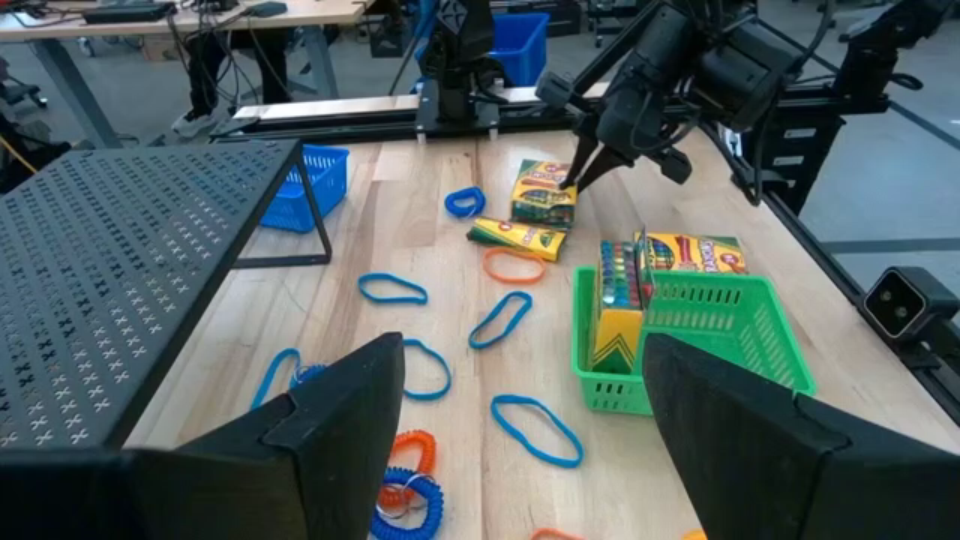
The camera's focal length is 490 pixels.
How far is the green basket at <717, 309> laterally from where the fingertips are? I need it in cm. Round it. Don't use digits.
=> right eighteen centimetres
How far should the hand move laterally to line up with the orange coil at <414, 437>? I need it in cm. Round it. Don't use digits.
=> left six centimetres
what's the forward distance to the orange coil at <414, 437> from the fingertips along the approach axis
I need it in cm. Round it. Don't use digits.
=> nineteen centimetres
Would a 10 centimetres advance of the TCP along its approach vector fall short of the green basket at <717, 309>? Yes or no?
=> yes
